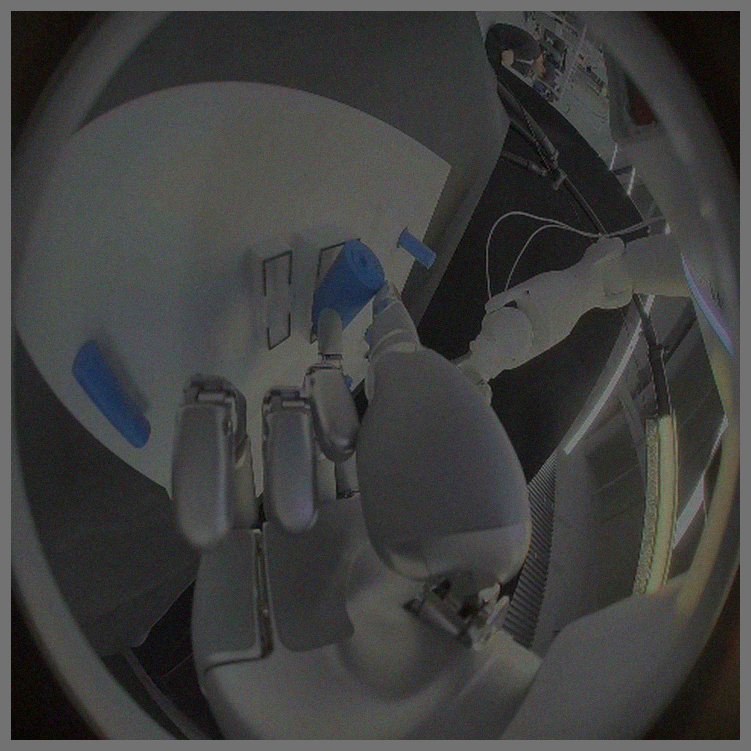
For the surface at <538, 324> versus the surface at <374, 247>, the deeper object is the surface at <538, 324>.
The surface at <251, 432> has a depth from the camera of 180 mm.
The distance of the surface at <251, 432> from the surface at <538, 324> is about 435 mm.
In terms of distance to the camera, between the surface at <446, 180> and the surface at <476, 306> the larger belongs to the surface at <476, 306>.
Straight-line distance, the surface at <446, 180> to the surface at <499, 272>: 474 mm.
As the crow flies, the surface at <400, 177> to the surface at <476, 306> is 619 mm.
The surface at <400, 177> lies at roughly 150 mm from the camera.
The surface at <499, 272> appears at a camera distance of 569 mm.
